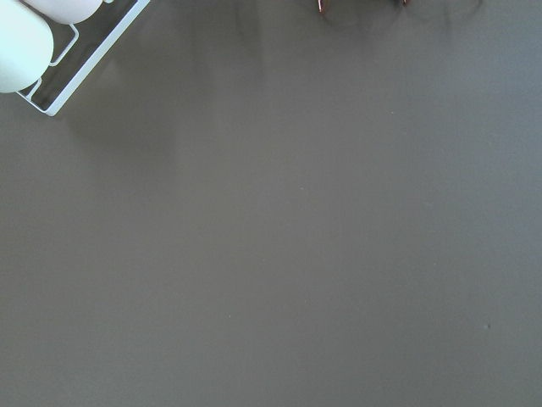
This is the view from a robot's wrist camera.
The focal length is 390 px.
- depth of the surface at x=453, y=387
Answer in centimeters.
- 39.9cm
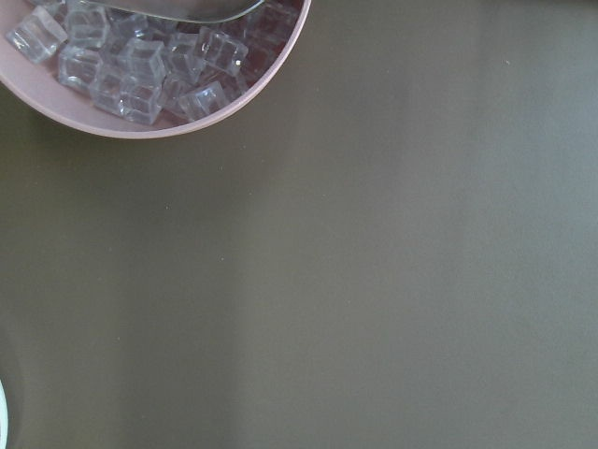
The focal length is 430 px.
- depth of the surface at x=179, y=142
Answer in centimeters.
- 33.1cm
